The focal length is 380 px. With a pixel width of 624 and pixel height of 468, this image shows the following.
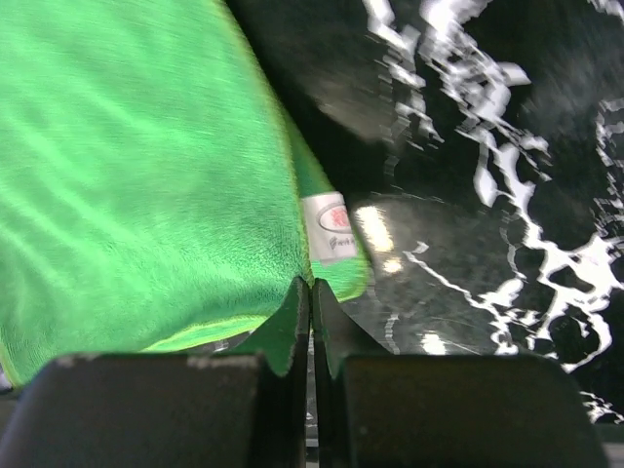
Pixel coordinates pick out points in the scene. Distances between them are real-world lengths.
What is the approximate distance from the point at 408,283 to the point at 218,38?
0.140m

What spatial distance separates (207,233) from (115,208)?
0.063m

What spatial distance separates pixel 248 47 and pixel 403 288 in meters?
0.132

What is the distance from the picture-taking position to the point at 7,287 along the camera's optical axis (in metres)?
0.278

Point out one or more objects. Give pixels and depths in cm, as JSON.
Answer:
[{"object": "green towel", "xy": [147, 166], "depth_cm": 20.2}, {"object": "white label", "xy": [331, 227], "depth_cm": 17.2}]

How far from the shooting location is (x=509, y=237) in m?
0.160

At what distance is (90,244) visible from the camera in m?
0.247

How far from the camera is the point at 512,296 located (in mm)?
173

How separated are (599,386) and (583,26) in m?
0.158

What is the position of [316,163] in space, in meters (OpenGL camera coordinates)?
(0.000, 0.034, -0.173)

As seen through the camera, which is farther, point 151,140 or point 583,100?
point 151,140

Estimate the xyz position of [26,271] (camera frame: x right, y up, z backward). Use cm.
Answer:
(-20.5, -2.4, -26.8)

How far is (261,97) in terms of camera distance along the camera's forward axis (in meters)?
0.162

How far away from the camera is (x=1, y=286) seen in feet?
0.911

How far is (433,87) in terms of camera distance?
14.3 cm

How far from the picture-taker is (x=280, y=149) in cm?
16.8

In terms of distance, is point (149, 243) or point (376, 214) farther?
point (149, 243)
